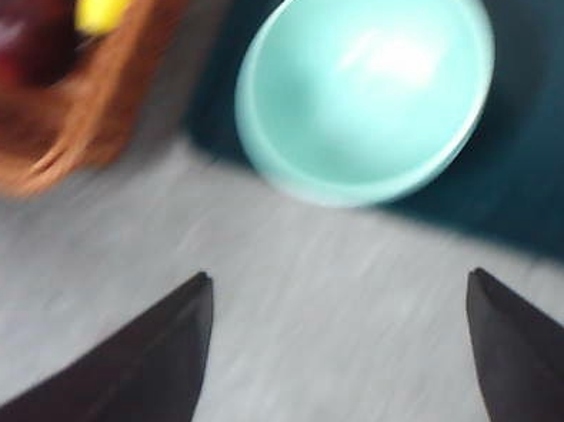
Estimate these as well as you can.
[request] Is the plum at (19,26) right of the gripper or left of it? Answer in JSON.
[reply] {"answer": "left"}
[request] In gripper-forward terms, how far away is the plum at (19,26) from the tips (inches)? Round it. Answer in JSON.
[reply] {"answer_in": 11}
